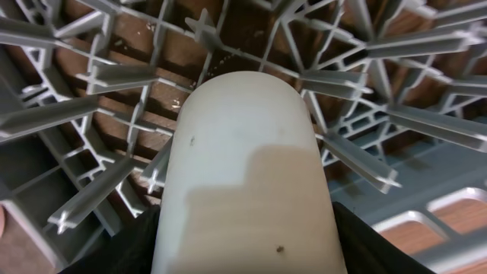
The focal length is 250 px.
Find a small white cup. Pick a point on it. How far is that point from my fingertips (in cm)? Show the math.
Where the fingertips would meet: at (240, 226), depth ≈ 9.5 cm
Small white cup: at (247, 175), depth ≈ 7.4 cm
Forward = object depth - fingertip depth = 7.4 - 9.5 = -2.1 cm
Right of the fingertips ≈ 0.2 cm
Down from the fingertips ≈ -2.3 cm
Distance = √(forward² + right² + down²) = √((-2.1)² + 0.2² + (-2.3)²) = 3.1 cm
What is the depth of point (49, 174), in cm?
18.6
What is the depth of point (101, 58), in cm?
17.2
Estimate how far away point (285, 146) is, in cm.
8.4
